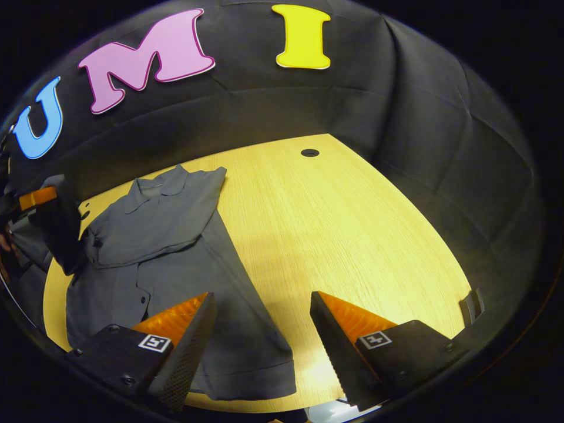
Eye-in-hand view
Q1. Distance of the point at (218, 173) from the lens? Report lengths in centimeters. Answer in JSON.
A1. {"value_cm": 42.0}

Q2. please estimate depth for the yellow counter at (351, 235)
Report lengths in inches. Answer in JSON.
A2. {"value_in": 12.3}

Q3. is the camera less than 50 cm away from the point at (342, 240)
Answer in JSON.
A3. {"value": true}

